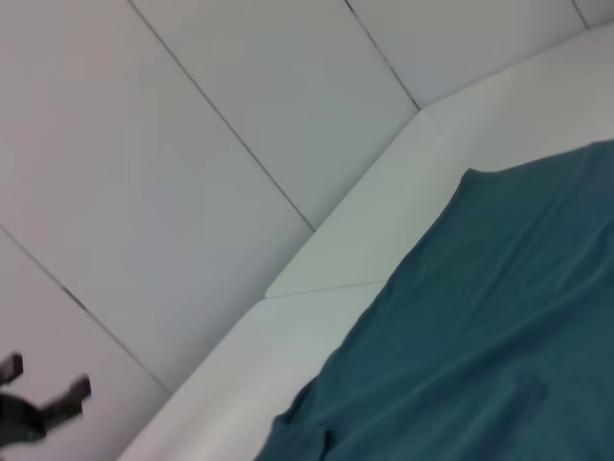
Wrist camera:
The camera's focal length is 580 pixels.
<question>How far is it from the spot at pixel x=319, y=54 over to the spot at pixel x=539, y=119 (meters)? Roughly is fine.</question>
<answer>Somewhere around 0.54 m.</answer>
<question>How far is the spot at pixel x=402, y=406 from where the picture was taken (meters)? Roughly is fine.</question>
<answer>Around 0.48 m.</answer>
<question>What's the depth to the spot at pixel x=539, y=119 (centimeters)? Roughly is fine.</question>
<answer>Roughly 79 cm from the viewpoint.</answer>
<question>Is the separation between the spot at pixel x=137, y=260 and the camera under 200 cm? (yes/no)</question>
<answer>yes</answer>
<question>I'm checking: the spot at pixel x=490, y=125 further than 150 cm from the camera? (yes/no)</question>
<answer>no</answer>
